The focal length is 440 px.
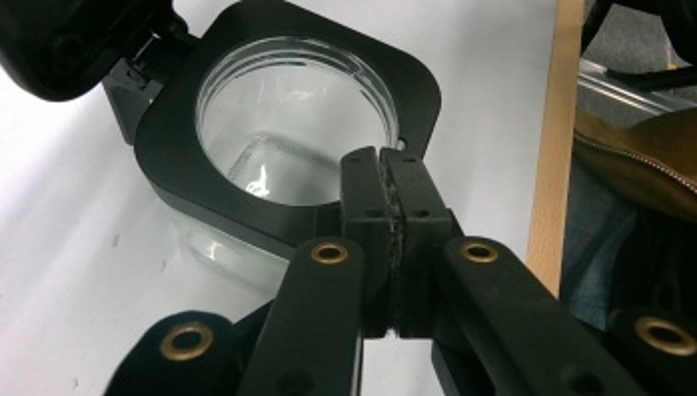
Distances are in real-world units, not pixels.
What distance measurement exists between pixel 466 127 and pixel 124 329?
187 mm

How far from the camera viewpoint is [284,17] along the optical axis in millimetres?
137

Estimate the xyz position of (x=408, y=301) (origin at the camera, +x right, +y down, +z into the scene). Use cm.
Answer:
(1.2, 2.0, 8.4)

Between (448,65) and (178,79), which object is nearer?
(178,79)

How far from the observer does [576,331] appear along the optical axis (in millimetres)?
58

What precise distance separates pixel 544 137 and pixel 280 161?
14.6 cm

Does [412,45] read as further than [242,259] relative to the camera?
Yes

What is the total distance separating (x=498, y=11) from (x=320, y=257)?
261 mm

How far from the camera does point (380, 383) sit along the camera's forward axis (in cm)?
17.3

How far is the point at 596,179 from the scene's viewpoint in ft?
0.936

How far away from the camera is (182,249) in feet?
0.599

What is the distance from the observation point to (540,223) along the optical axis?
217 mm

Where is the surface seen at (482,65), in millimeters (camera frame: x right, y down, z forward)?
(79, -78, 255)

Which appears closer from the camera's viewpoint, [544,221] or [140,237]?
[140,237]

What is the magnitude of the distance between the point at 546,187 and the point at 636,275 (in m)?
0.094

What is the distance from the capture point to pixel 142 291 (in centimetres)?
17.3

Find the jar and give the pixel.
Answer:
(292, 141)

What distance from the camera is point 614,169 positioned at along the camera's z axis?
0.896ft
